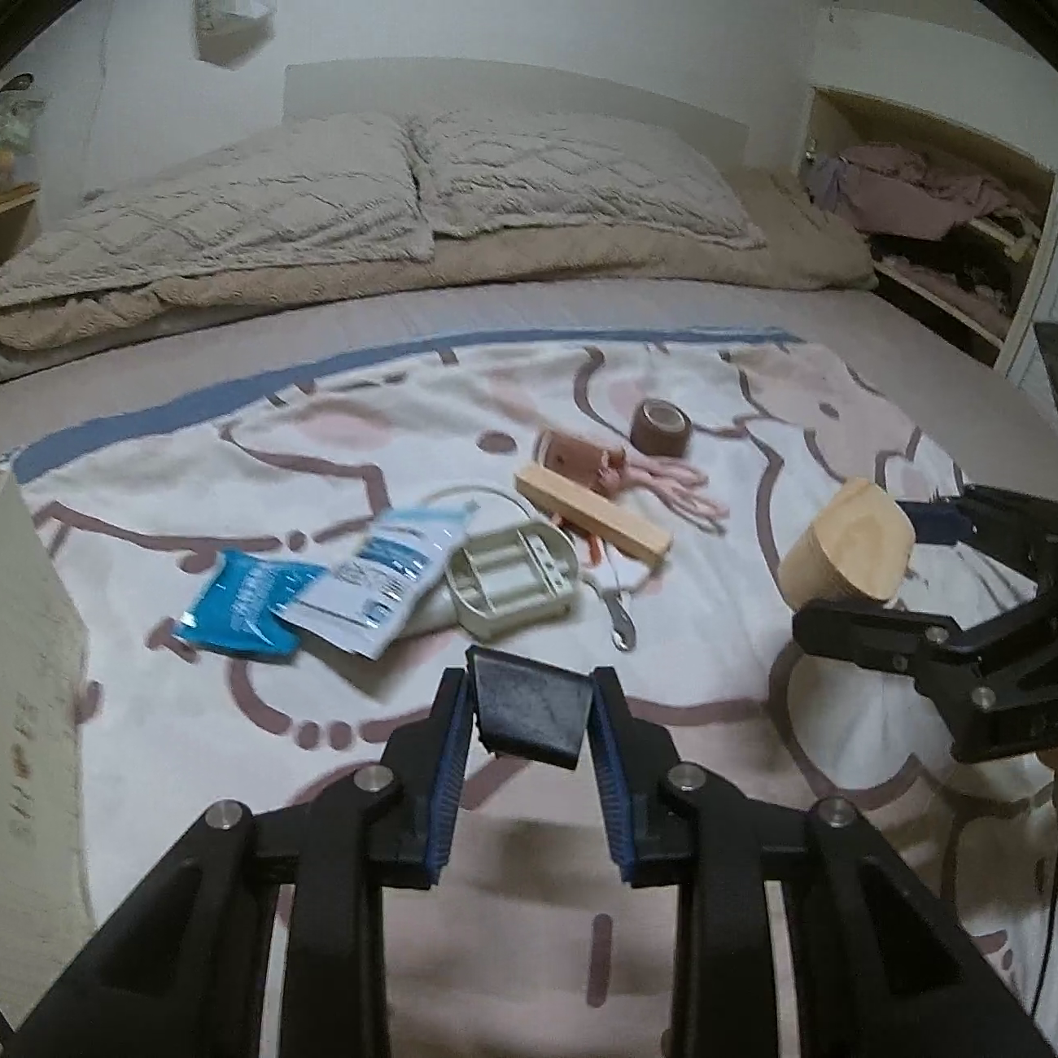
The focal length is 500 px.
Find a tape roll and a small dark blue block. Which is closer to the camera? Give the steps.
Tape roll: at (661, 428), depth ≈ 32.7 cm
Small dark blue block: at (531, 705), depth ≈ 10.6 cm
Depths: 10.6 < 32.7
Closer: small dark blue block
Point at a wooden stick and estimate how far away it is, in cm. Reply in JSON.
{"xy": [596, 522], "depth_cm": 26.8}
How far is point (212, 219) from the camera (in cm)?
46.0
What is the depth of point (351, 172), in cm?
53.4
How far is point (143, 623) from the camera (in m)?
0.205
